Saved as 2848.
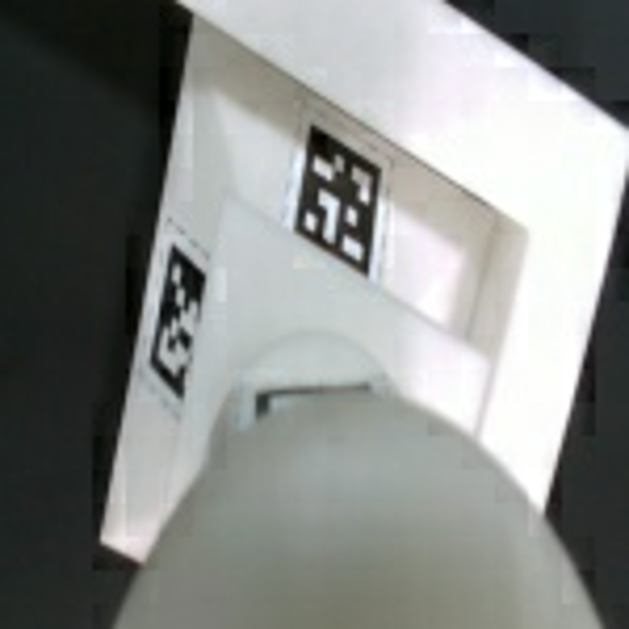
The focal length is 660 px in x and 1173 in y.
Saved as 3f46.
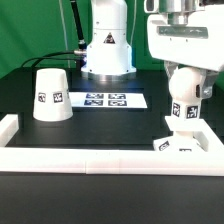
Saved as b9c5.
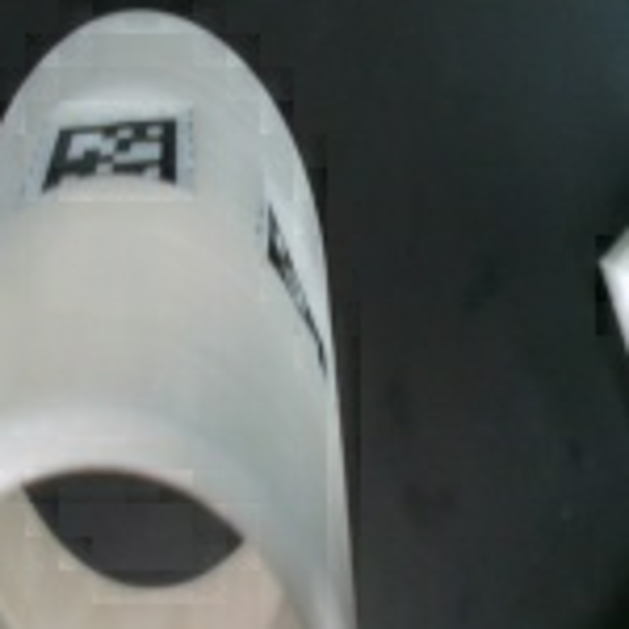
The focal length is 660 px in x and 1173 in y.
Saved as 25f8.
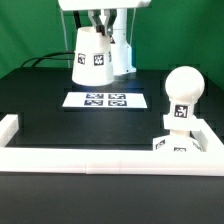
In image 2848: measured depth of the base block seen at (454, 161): 16 cm.
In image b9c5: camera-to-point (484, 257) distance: 27 cm.
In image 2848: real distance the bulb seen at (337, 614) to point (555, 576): 2 cm.
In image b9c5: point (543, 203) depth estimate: 27 cm.
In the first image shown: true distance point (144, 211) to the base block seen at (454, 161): 8 cm.
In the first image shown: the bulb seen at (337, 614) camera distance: 6 cm.
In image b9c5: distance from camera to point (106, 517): 27 cm.
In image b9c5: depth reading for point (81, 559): 27 cm.
